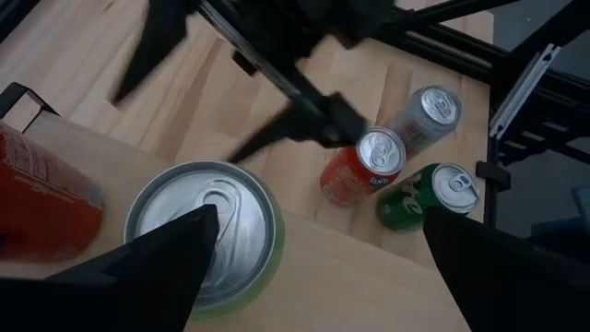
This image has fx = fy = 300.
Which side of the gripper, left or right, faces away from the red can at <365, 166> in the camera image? left
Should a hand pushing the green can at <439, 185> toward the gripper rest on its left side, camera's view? no
